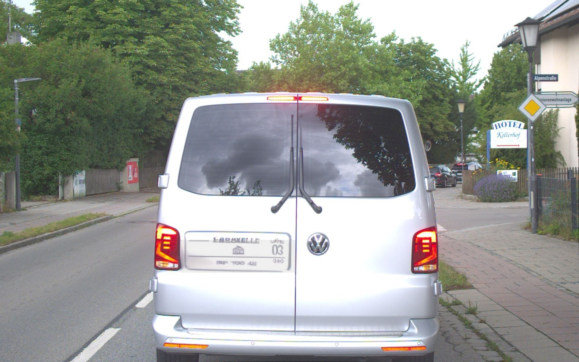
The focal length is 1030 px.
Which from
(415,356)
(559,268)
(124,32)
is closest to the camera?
(415,356)

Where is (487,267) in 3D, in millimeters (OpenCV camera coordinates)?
(2756, 1238, 14252)

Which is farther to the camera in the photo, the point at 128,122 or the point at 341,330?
the point at 128,122

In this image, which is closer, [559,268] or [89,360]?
[89,360]

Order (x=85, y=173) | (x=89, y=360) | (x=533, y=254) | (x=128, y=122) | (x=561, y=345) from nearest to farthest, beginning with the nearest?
(x=89, y=360), (x=561, y=345), (x=533, y=254), (x=85, y=173), (x=128, y=122)

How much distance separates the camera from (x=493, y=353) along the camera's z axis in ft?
27.6

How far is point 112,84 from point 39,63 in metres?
4.86

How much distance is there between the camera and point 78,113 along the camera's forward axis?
36.2 metres

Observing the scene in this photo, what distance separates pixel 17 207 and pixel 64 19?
2273 cm

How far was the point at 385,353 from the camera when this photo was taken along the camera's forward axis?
20.0ft

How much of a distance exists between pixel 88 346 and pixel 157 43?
132 ft

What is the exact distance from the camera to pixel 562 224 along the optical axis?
63.1 feet

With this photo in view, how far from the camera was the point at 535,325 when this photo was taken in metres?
9.56

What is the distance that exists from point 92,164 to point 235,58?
1739cm

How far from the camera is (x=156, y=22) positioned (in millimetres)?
49356

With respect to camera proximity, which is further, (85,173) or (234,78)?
(234,78)

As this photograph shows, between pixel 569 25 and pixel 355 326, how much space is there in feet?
123

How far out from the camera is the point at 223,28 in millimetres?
53169

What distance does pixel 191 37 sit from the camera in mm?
49393

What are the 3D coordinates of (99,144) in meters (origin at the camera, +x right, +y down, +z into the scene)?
(-7.25, -1.26, 39.90)

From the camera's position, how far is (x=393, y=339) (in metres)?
6.19

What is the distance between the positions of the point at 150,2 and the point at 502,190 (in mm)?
21536

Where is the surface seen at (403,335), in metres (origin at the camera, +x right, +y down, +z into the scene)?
(0.69, 0.94, 6.18)
